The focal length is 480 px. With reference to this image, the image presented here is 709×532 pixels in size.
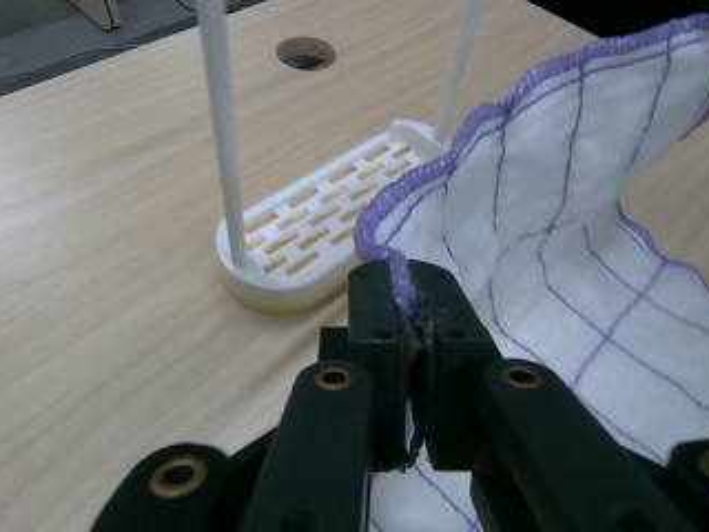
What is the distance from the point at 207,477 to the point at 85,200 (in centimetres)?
27.4

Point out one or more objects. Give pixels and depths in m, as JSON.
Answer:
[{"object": "white rack", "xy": [317, 218], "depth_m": 0.278}]

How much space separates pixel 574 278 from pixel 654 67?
0.385ft

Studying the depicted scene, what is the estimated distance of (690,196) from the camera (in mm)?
342

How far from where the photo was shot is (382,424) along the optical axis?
7.9cm

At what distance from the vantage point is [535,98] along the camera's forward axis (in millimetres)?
185

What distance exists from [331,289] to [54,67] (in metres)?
1.45

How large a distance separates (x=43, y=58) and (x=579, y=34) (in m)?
1.44

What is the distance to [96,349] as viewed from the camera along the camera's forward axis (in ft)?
0.76

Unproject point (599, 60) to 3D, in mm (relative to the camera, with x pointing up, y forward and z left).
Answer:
(82, 190, -98)

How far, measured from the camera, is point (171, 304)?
0.25m

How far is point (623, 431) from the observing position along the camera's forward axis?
0.23 metres

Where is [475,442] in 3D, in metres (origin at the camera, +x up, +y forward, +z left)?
(-0.029, 0.077, -0.020)

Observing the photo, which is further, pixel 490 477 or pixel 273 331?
pixel 273 331

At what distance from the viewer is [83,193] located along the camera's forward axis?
28.6cm

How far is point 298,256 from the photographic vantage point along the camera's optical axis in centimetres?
26.1

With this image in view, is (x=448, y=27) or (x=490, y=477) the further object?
(x=448, y=27)

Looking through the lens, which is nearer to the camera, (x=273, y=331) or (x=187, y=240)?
(x=273, y=331)
